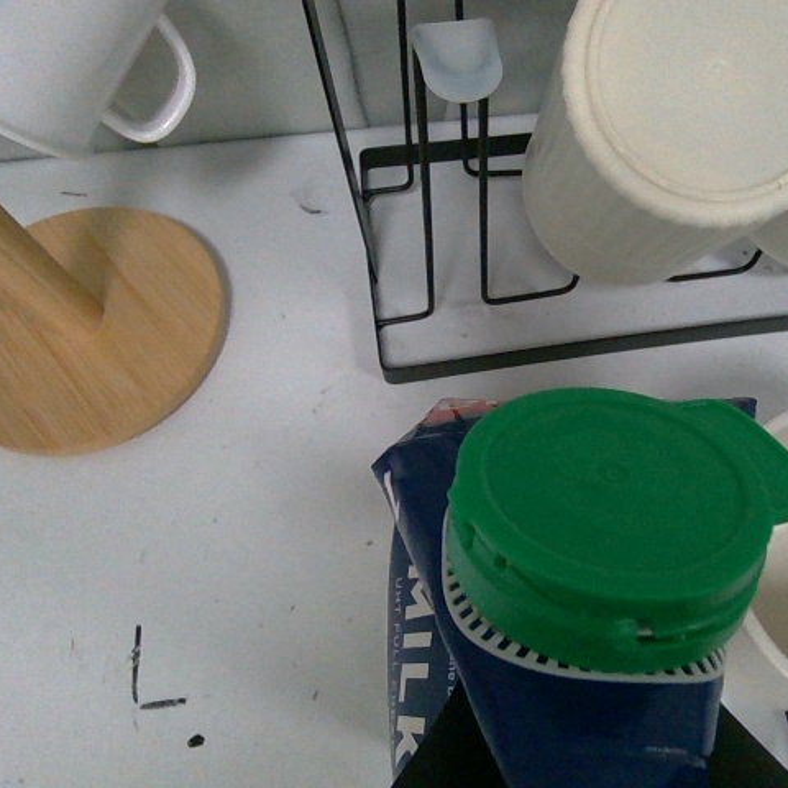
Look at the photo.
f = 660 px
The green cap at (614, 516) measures 3.0 cm across.
